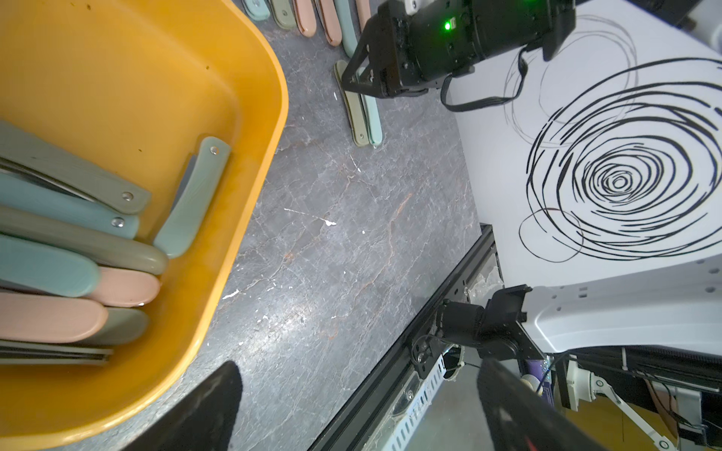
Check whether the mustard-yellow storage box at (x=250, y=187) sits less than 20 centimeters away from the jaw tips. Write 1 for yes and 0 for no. 1
